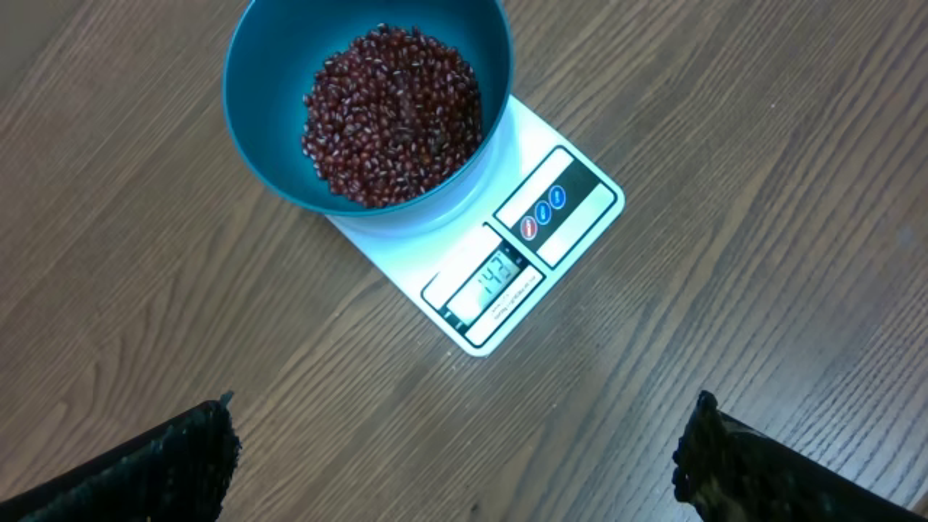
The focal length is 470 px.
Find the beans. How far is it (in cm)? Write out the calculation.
Pixel: (392, 118)
Edges: (315, 169), (467, 62)
Size in the image = sqrt((467 - 315)^2 + (169 - 62)^2) = 186 px
True size: about 12.4 cm
Depth = focal length * true size / size in the image = 470 * 12.4 / 186 = 31.3 cm
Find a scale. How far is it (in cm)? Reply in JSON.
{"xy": [506, 238], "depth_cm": 32.1}
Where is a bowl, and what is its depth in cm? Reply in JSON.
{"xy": [261, 100], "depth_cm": 29.5}
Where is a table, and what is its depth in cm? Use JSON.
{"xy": [754, 145], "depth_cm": 32.6}
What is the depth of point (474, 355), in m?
0.32
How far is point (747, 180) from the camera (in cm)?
32.4
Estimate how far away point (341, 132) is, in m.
0.31
